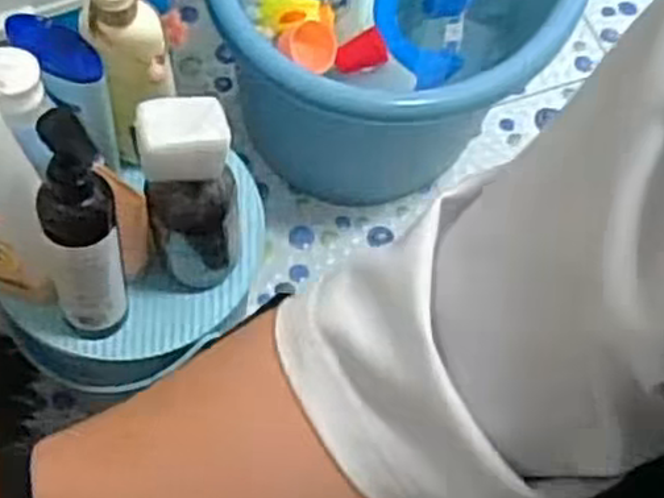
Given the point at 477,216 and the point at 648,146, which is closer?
the point at 648,146

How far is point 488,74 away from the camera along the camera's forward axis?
37.91 inches

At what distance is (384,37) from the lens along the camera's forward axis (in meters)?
0.987

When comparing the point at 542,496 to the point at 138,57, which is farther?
the point at 138,57

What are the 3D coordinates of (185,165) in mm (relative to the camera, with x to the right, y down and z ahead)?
(-107, -59, 646)

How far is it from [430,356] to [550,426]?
5.2cm

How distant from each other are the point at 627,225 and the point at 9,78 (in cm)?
47.4

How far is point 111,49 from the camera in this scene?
0.681 metres

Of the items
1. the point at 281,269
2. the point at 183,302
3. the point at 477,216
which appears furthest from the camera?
the point at 281,269

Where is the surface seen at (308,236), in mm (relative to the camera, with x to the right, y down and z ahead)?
(-33, -14, 1174)

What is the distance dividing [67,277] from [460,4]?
629 mm

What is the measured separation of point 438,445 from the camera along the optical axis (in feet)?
1.176

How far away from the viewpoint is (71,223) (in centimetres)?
62.1

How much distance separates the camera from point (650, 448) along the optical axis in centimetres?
35.1

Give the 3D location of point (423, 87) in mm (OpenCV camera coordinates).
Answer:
(89, -163, 969)

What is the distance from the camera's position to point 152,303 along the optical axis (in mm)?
782

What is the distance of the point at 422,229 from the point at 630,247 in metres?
0.095

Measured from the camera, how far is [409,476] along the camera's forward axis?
1.195 feet

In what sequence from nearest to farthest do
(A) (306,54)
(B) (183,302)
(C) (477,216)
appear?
(C) (477,216) < (B) (183,302) < (A) (306,54)

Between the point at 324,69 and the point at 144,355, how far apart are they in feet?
1.230

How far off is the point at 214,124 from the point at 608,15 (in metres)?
0.907

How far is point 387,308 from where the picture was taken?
356 mm

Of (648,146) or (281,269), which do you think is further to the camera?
(281,269)
